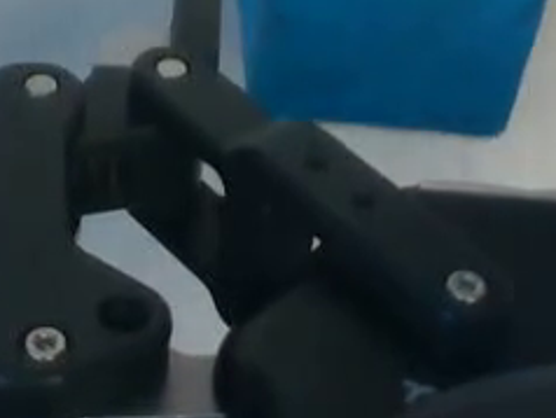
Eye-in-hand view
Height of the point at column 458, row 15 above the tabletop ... 1.9 inches
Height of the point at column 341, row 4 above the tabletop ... 2.0 inches
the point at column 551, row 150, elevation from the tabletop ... 0.0 inches
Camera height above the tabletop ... 10.2 inches
